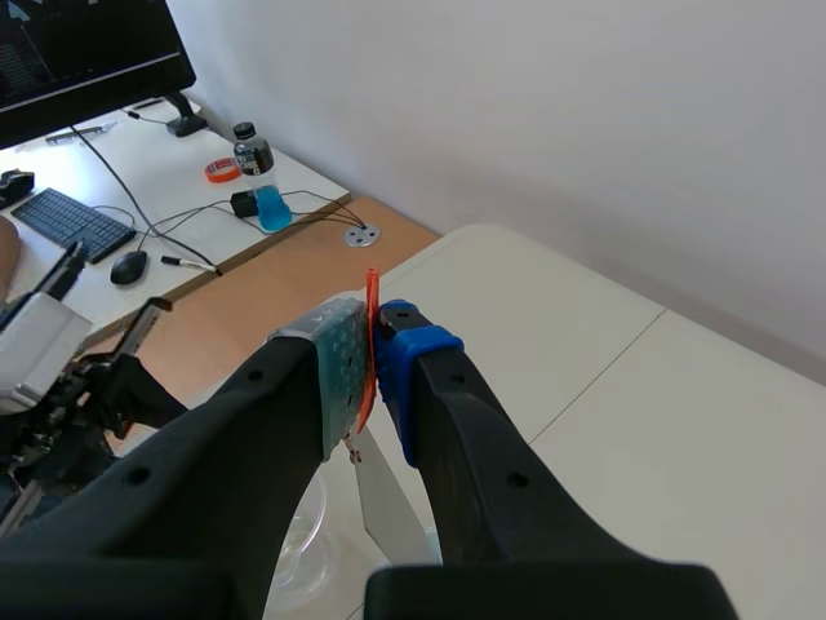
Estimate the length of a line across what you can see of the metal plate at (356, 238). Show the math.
Actual span ≈ 7.7 cm
Opposite edges: (344, 239), (380, 232)
Apparent span = √((380 - 344)² + (239 - 232)²) = 37 px
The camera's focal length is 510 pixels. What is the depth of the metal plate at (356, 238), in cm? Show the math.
Depth = focal length · actual span / apparent span = 510 · 7.7 / 37 = 106.1 cm
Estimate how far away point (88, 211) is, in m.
1.191
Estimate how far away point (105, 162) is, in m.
1.366
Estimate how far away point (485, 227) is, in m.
0.663
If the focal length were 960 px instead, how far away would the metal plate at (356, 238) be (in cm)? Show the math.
Depth = focal length · actual span / apparent span = 960 · 7.7 / 37 = 199.8 cm
